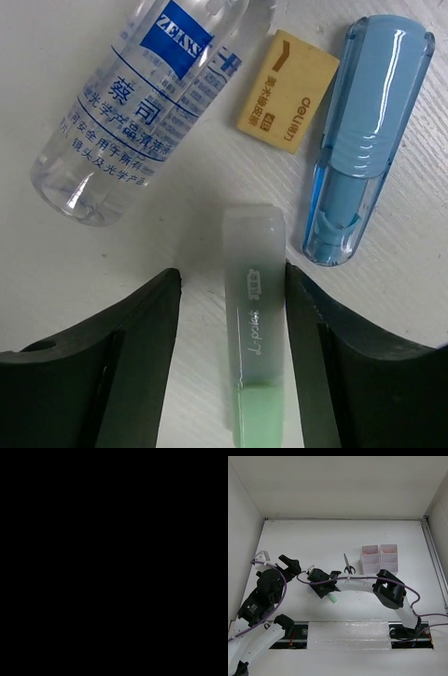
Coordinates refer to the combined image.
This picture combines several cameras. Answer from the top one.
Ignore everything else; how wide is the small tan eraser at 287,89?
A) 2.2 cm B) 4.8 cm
A
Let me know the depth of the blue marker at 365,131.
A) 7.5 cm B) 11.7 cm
B
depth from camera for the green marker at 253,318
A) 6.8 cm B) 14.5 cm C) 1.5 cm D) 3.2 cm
B
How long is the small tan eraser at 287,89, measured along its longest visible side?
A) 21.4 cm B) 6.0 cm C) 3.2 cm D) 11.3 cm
C
